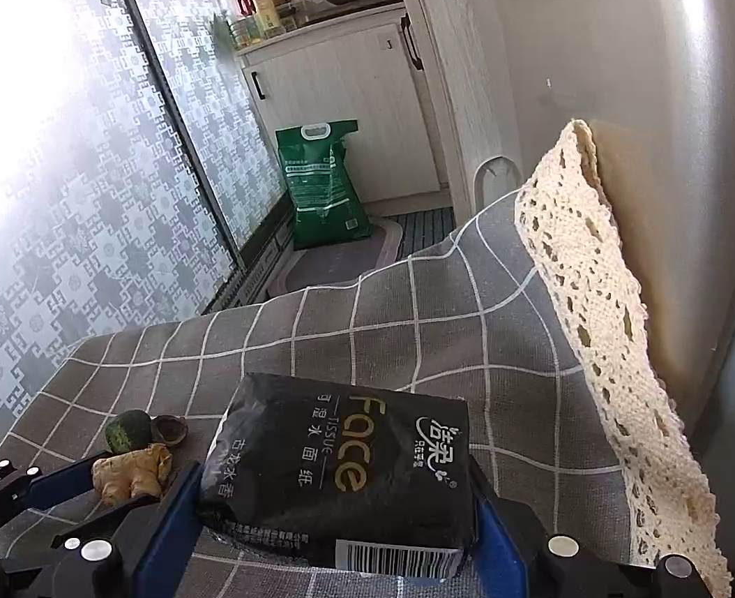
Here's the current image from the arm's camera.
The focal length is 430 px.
What's the depth to pixel <388, 135> (mm)? Tell me briefly.
Roughly 1355 millimeters from the viewpoint.
If I drew a straight line from pixel <388, 135> to pixel <570, 512>, how long would it be (mm)? Tell me briefly.
About 1372 millimeters, straight-line.
Judge whether pixel <436, 44> lies more than 600 millimeters away from the camera.
No
What's the depth of pixel <214, 81> in this frame (mm)? Tell me briefly.
About 1185 millimeters.
How far is pixel <436, 44> away from pixel <214, 81> (mm)? Answer in a sentence.
I get 1012 millimeters.
